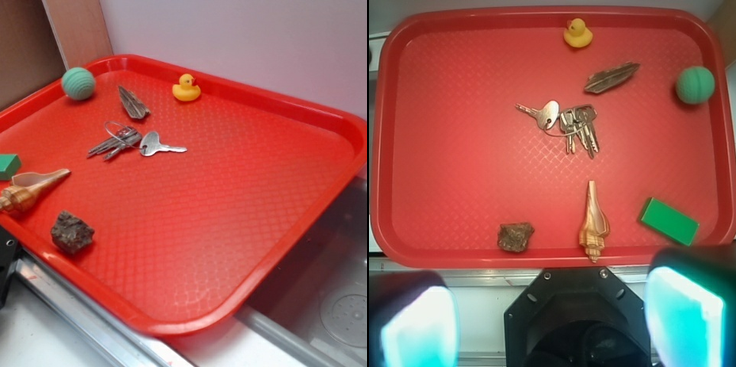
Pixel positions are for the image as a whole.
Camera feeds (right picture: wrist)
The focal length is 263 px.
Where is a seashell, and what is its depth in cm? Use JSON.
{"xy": [592, 221], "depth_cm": 27.7}
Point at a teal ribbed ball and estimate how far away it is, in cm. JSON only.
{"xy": [695, 85], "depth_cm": 28.5}
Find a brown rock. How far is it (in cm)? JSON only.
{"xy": [516, 236], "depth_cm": 26.3}
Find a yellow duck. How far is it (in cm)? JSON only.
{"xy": [577, 35], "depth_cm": 29.9}
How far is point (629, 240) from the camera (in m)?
0.292
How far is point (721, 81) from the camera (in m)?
0.295
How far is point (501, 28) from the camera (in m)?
0.309
